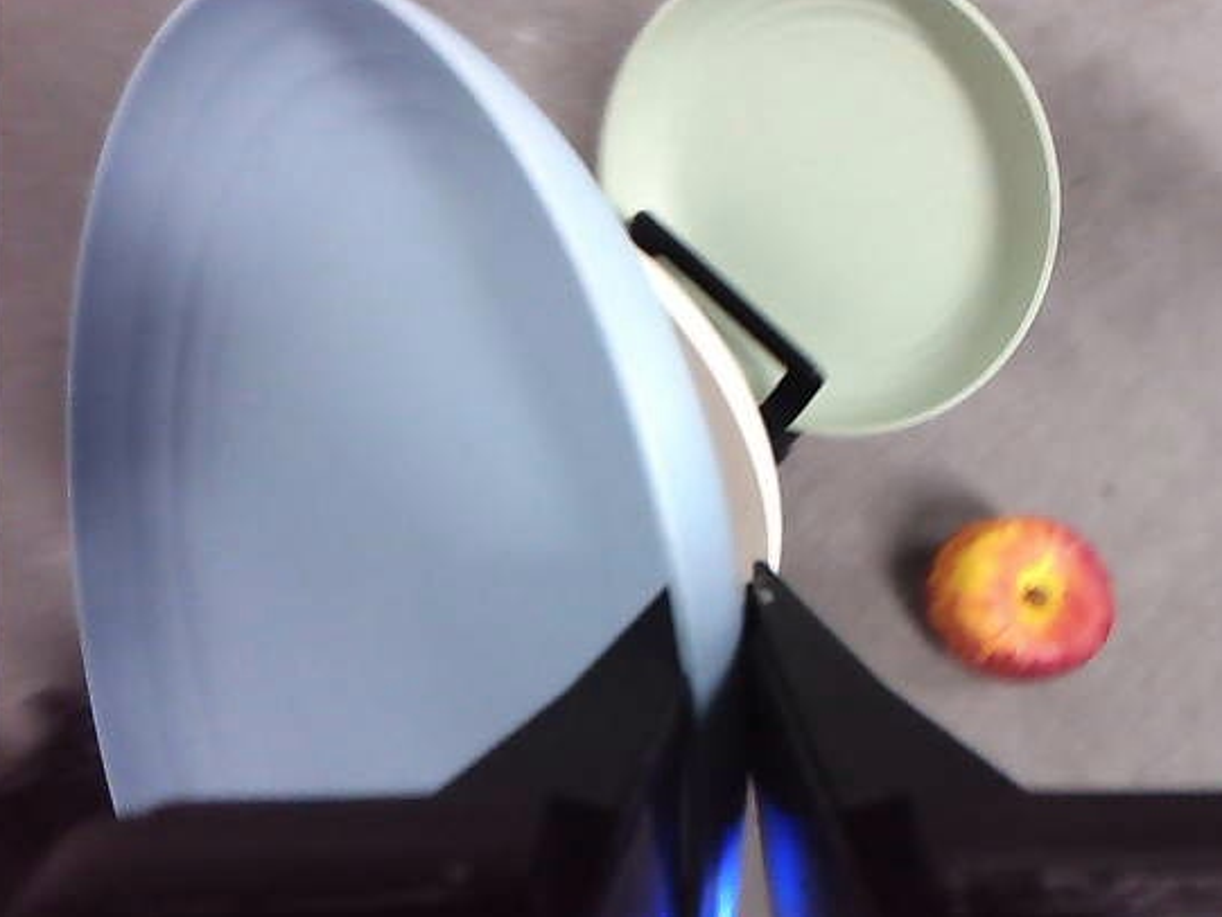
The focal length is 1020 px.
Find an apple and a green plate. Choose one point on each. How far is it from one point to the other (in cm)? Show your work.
Apple: at (1017, 590), depth ≈ 44.9 cm
Green plate: at (823, 116), depth ≈ 42.6 cm
Difference across the image ≈ 22.0 cm
Depth difference = 44.9 - 42.6 = 2.3 cm
Total distance = sqrt(difference across the image^2 + depth difference^2) = sqrt(22.0^2 + 2.3^2) = 22.1 cm
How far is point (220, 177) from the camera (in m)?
0.194
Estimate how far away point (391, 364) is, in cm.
17.5
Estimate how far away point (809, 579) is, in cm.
46.9
